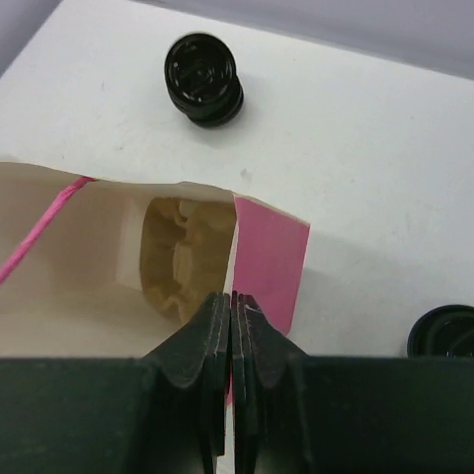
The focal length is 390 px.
- If a sensor reports each object's distance from the lens in meters, which reading would be higher, the cup or the brown cardboard carrier?
- The cup
- If the cup and the brown cardboard carrier were lined up directly in front of the lens without changing how far each is from it, which would be at least partly hidden, the brown cardboard carrier or the cup?
- The cup
